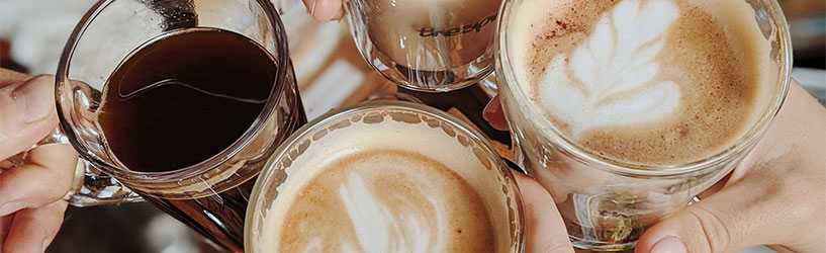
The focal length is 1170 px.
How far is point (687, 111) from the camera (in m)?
0.374
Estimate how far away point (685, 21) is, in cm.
38.9
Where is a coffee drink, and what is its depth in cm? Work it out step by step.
Pixel: (184, 99)
Edges: (107, 140), (269, 55)
Apparent size = √((269 − 107)² + (140 − 55)²) = 183 px
Physical size ≈ 6.6 cm
Depth = focal length × physical size ÷ apparent size = 1170 × 6.6 ÷ 183 = 42.2 cm
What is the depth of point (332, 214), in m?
0.402
